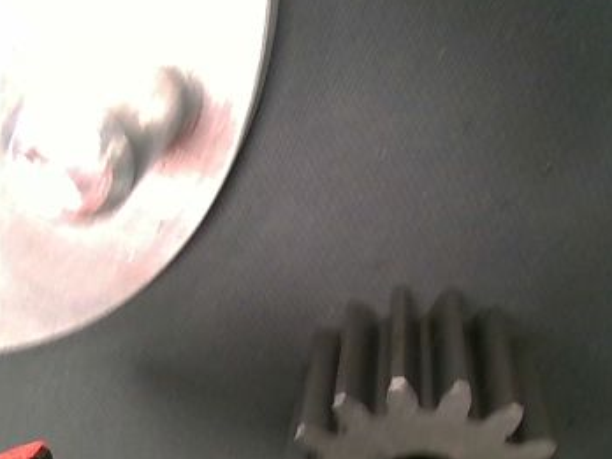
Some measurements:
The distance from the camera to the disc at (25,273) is 4.4 in.
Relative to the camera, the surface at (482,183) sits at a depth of 4.0 in.
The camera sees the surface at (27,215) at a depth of 4.2 in.
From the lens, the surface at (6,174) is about 4.1 in away.
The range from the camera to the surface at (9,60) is 3.8 in.
